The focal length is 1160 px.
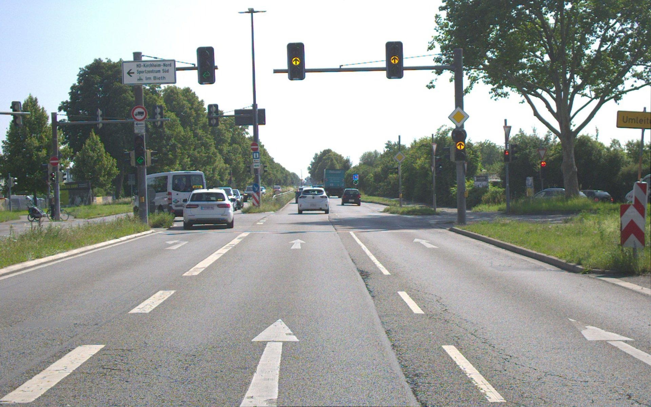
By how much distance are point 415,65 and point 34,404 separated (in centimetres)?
3653

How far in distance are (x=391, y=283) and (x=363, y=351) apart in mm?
7533

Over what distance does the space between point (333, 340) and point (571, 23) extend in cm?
4627

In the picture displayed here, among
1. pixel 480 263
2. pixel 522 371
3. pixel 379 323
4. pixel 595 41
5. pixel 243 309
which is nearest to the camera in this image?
pixel 522 371

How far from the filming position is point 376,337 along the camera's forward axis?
12.0 meters

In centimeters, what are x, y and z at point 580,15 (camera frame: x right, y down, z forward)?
(1175, -835, 5317)

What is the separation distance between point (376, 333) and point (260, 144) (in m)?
57.9

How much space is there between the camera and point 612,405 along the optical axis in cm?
833

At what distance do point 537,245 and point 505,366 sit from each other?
17047mm

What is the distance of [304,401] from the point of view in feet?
28.0

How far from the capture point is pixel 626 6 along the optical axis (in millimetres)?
53420

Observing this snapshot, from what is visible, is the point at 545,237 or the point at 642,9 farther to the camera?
the point at 642,9

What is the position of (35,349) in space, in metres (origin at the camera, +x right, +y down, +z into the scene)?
(-2.79, 1.45, 11.27)

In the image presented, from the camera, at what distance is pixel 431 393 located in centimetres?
884

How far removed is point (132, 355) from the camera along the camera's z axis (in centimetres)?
1077

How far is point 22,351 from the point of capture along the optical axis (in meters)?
11.1

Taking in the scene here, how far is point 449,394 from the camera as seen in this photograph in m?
8.78

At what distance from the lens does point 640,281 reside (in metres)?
18.7

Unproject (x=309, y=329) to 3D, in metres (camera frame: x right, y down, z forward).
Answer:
(-0.15, 1.42, 12.71)

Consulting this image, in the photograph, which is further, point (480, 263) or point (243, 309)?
point (480, 263)

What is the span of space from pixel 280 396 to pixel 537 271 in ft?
42.4

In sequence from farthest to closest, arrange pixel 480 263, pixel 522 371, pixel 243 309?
pixel 480 263, pixel 243 309, pixel 522 371
